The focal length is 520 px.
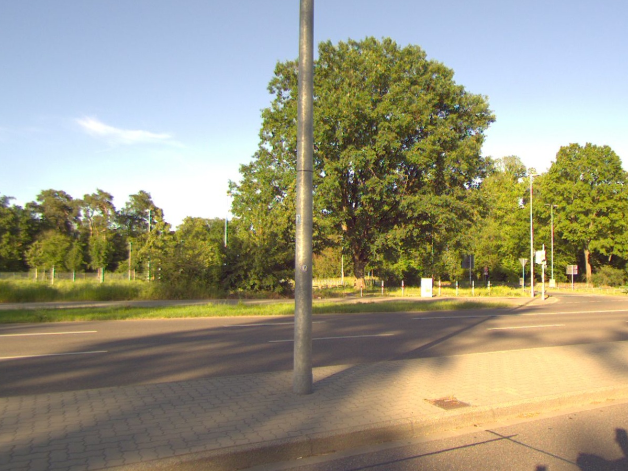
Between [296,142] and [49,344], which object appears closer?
[296,142]

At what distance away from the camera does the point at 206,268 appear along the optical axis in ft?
89.1

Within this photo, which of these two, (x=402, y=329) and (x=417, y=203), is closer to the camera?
(x=402, y=329)

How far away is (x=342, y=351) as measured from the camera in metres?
8.47

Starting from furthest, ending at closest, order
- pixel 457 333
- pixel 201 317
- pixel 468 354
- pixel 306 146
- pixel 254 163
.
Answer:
pixel 254 163, pixel 201 317, pixel 457 333, pixel 468 354, pixel 306 146

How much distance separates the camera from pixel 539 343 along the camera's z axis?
862 cm

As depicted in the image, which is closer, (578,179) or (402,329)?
(402,329)

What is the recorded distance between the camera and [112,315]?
15.7m

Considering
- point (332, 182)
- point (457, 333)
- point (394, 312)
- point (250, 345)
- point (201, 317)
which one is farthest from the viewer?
point (332, 182)

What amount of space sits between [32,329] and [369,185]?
100 ft

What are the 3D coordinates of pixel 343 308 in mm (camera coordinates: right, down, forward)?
(1108, 2620, 19113)

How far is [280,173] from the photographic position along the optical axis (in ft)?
137

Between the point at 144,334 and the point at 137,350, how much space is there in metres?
2.30

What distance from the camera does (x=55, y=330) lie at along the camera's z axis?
37.8ft

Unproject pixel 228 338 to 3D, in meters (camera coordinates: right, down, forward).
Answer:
(-1.65, 1.93, 10.08)

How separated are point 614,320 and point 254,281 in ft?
55.5

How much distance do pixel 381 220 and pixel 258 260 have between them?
20.3 m

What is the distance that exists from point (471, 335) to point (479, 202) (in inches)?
1174

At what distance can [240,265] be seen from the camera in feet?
92.5

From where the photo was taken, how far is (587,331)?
37.6 ft

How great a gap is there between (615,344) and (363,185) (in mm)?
32702

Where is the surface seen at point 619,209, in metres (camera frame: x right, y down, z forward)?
(45.87, -3.89, 74.18)

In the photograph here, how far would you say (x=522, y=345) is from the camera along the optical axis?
844 cm
